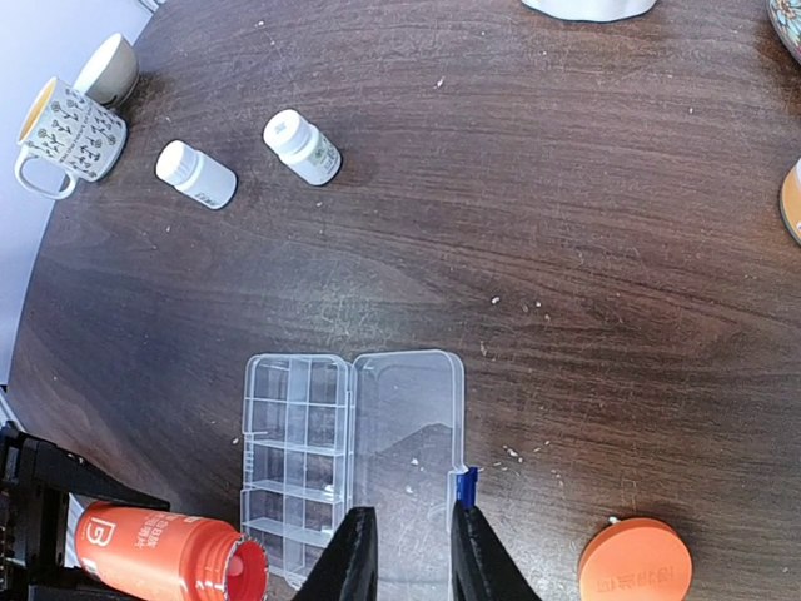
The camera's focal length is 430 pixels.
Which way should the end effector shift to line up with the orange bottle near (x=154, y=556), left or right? Left
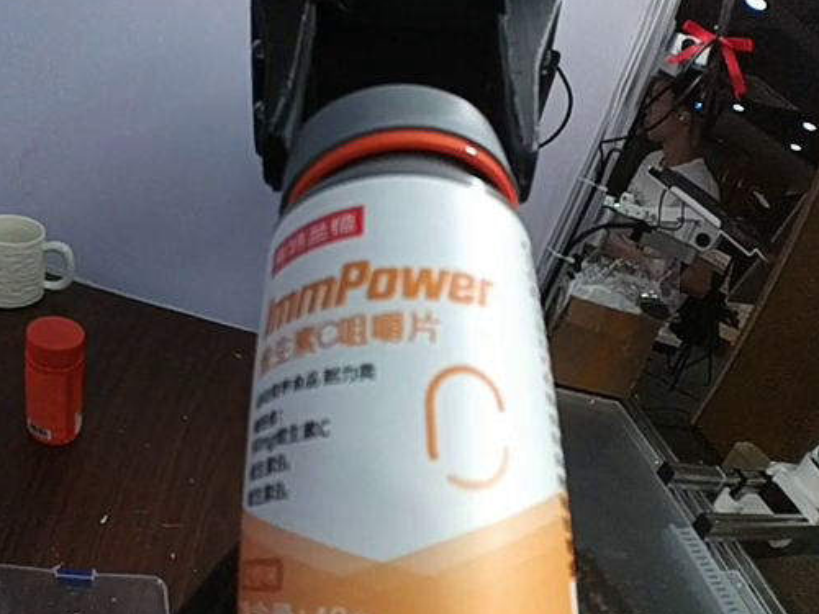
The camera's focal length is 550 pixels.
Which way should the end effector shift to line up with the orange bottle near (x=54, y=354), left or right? Left
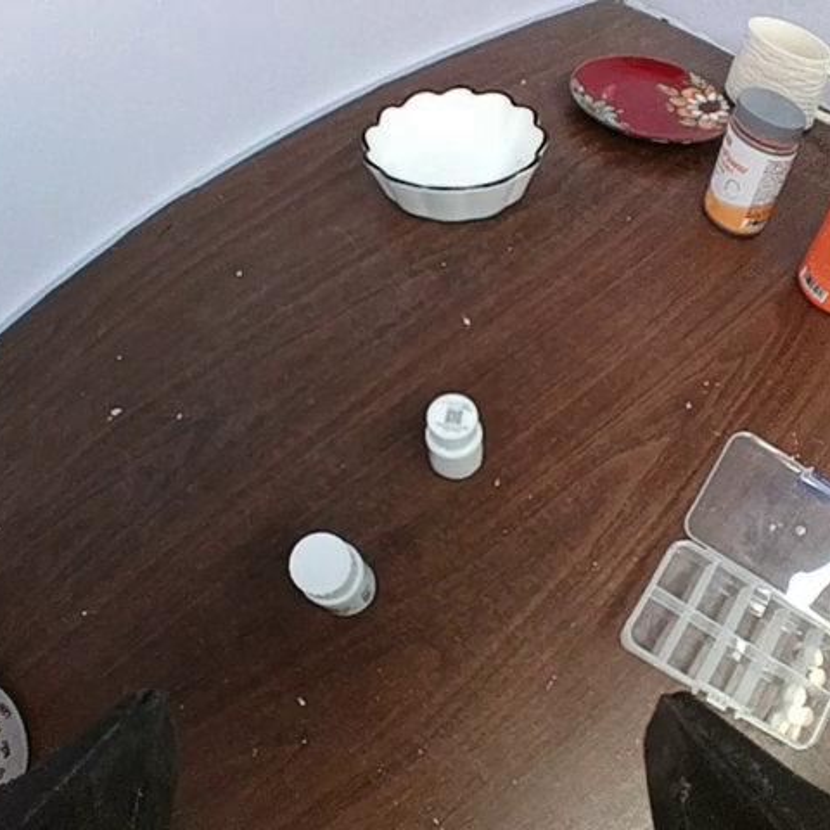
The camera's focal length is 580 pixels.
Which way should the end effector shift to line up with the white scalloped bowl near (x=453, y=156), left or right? Right
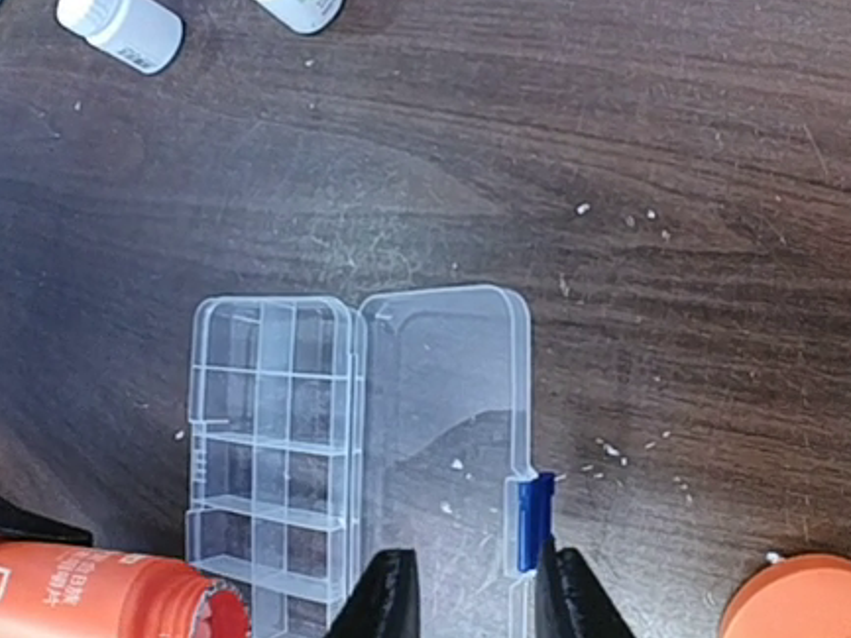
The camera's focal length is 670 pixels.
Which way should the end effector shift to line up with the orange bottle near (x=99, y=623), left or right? Left
